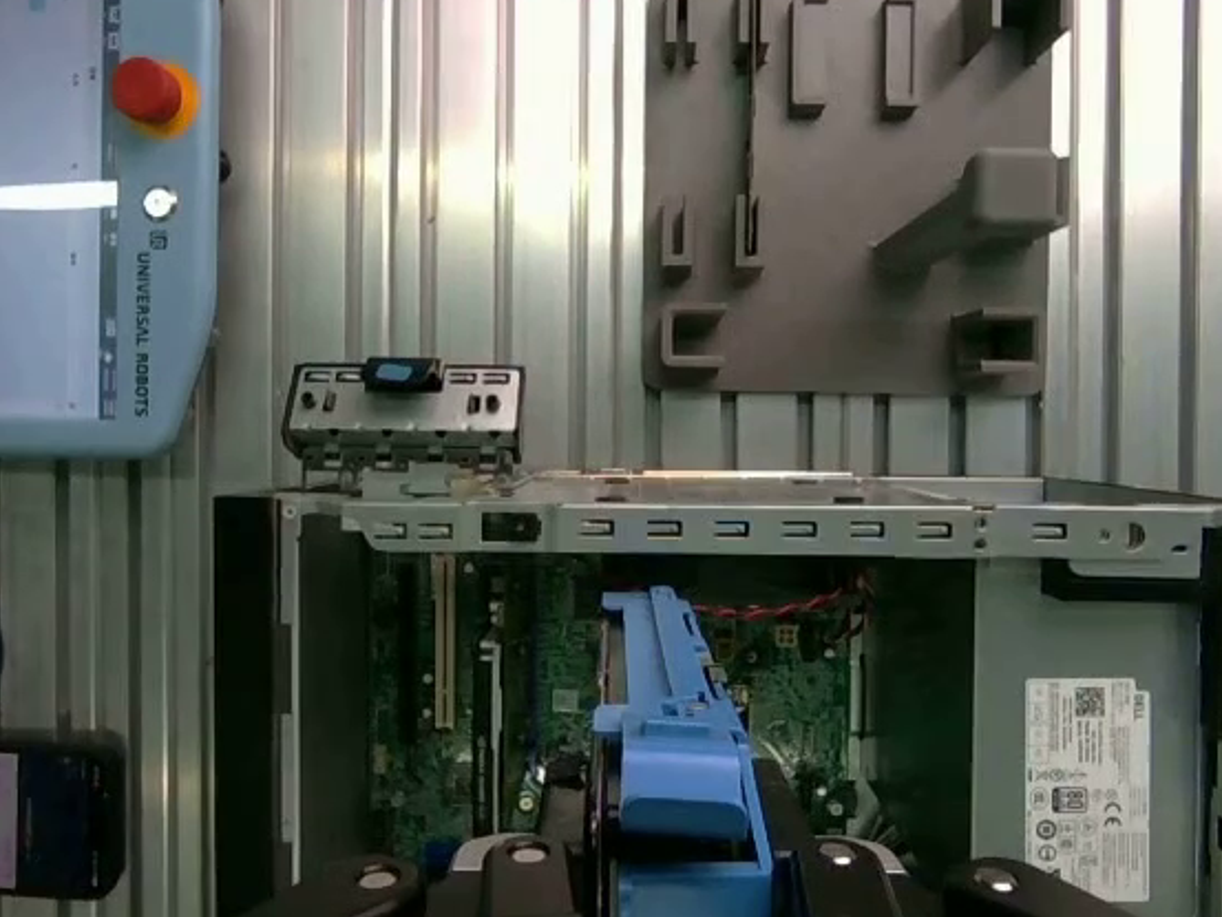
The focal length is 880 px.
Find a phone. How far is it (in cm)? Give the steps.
Position in the image: (20, 818)
Edge pixels: (15, 739), (15, 893)
Size in the image = 893 - 739 = 154 px
Real size ≈ 8.2 cm
Distance from the camera = focal length * real size / size in the image = 880 * 8.2 / 154 = 46.9 cm
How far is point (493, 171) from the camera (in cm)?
45.9
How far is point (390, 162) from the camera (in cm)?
46.1
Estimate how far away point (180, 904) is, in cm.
46.7
